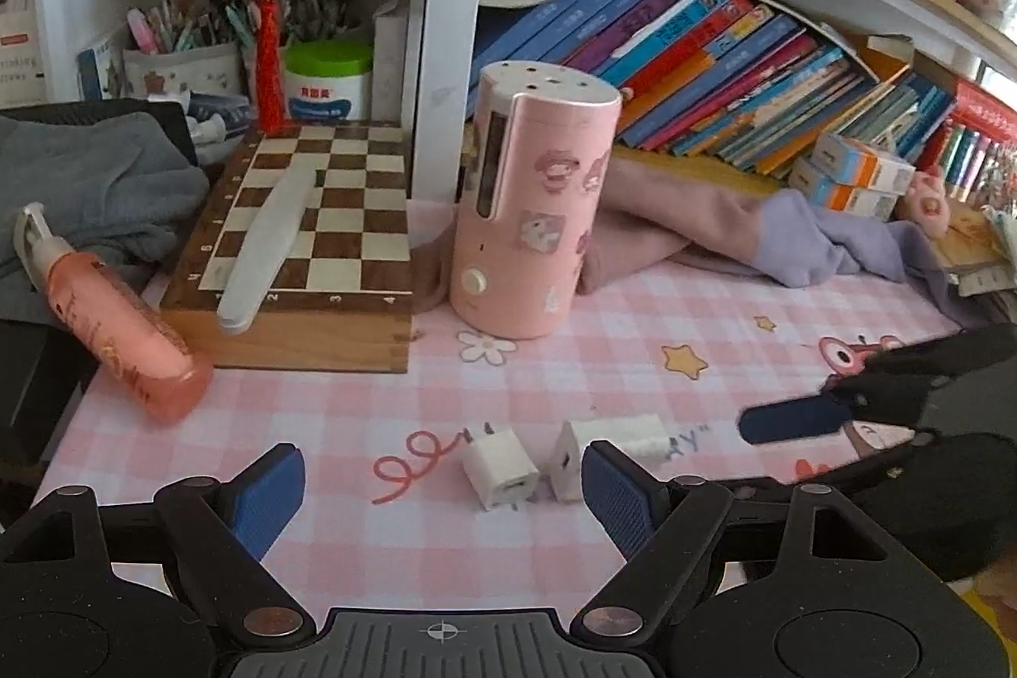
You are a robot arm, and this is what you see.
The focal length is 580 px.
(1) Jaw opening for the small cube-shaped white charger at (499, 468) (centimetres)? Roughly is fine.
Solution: ~3 centimetres
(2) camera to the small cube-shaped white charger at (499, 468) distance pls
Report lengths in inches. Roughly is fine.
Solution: ~10 inches
